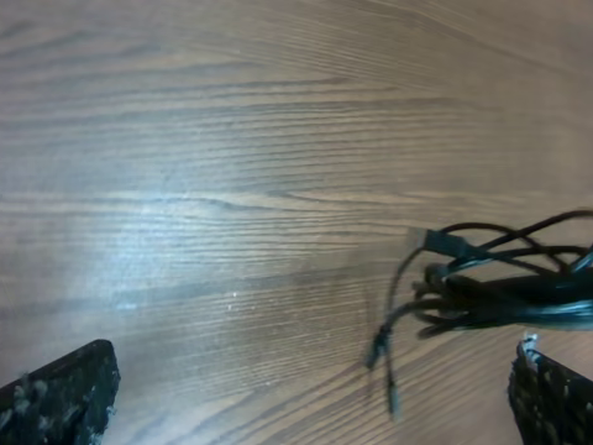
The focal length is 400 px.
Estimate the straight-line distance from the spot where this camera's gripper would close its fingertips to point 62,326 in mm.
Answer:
243

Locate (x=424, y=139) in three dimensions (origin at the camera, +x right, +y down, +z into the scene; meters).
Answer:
(0.149, -0.097, 0.457)

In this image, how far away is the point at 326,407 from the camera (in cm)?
36.0

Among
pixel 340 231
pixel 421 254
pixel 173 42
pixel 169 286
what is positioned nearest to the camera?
pixel 169 286

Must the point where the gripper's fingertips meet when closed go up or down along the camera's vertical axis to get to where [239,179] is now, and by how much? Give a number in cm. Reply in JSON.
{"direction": "up", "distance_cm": 7.0}

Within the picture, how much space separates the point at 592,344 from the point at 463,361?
29.6 centimetres

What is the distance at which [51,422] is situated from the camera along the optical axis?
76 millimetres

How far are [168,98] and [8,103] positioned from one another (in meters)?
0.104

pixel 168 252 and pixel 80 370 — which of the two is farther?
pixel 168 252

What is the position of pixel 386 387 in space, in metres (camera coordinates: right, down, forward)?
(0.089, 0.164, 0.393)

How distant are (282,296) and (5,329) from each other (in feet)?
0.634

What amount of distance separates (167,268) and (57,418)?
238 mm

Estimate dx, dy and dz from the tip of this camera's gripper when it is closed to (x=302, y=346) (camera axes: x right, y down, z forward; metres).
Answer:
(0.001, 0.076, 0.260)

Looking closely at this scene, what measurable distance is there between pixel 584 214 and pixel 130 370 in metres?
0.674

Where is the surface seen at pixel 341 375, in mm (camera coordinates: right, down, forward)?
(42, 142, 371)

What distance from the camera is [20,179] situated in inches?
10.76

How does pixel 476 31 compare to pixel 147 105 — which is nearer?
pixel 147 105

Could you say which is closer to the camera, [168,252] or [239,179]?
[168,252]

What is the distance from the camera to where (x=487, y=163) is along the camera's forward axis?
1.668ft

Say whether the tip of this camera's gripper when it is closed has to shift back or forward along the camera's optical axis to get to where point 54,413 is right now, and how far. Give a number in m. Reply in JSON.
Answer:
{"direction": "back", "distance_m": 0.019}

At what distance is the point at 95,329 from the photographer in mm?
284

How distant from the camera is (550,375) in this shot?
77mm

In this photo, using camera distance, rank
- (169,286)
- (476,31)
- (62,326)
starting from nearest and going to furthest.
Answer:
(62,326), (169,286), (476,31)

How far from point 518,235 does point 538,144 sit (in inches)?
6.25

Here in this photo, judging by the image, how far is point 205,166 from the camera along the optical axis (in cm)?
33.3

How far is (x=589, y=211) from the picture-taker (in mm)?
620

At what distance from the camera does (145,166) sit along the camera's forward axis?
0.311 m
